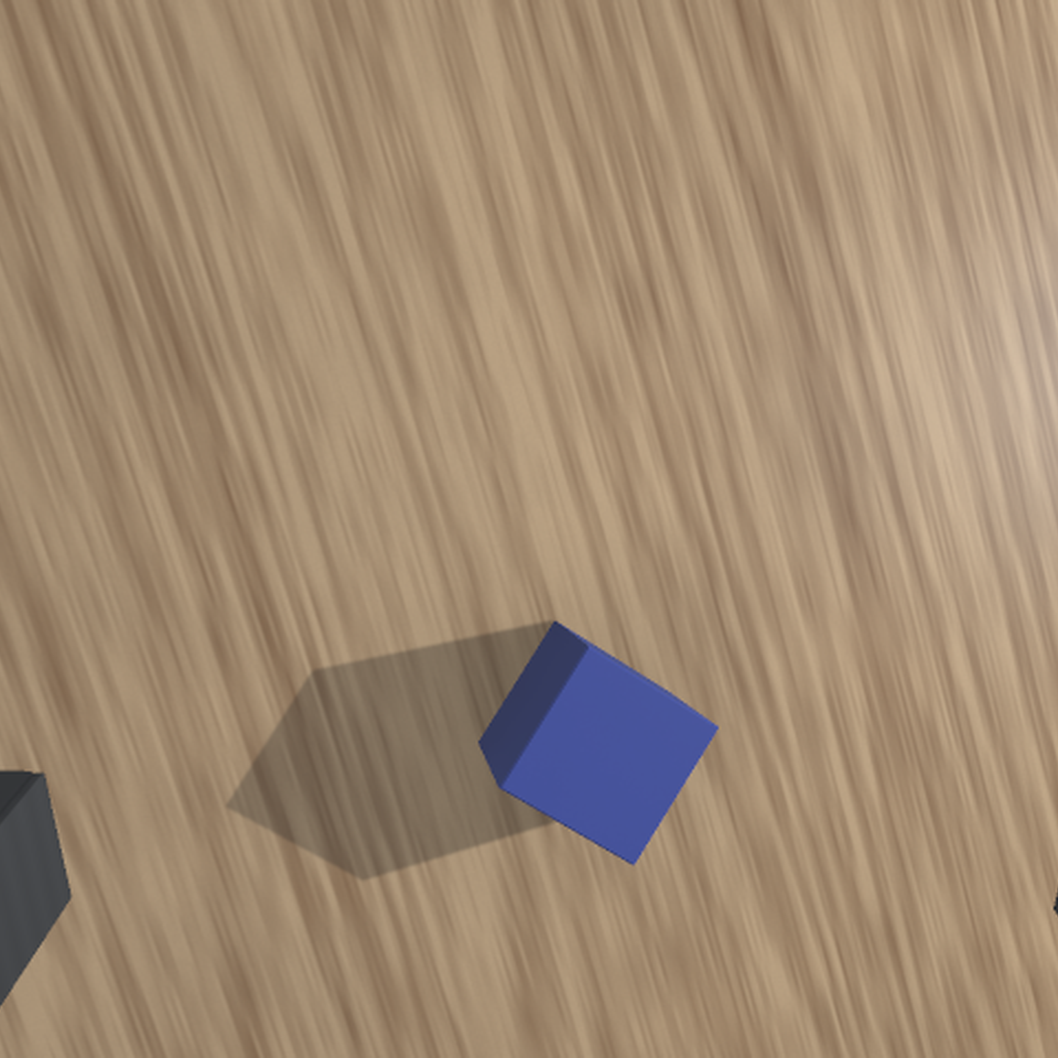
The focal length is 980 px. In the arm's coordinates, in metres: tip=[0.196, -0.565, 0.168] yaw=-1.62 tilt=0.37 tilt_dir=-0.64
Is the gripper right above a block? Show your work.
Block: pixel (594, 743)
Going straight down, the gripper lands at: (434, 615)
Offset right in the image: about 0.028 m
Offset up in the image: about -0.021 m
Image right, in the arm's axes = (cos(yaw), sin(yaw)) = (cos(-1.62), sin(-1.62)) = (-0.049, -0.999)
Image up, in the arm's axes = (-sin(yaw), cos(yaw)) = (0.999, -0.049)
Move = offset right * image right + offset up * image up = 0.028 * (-0.049, -0.999) + (-0.021) * (0.999, -0.049) = (-0.022, -0.027) m
New position = tip + move = (0.196, -0.565) + (-0.022, -0.027) = (0.174, -0.592) m
Length of the move = sqrt((-0.022)^2 + (-0.027)^2) = 0.035 m
Lined up (within 0.02 m)? 0.035 >= 0.02, so no
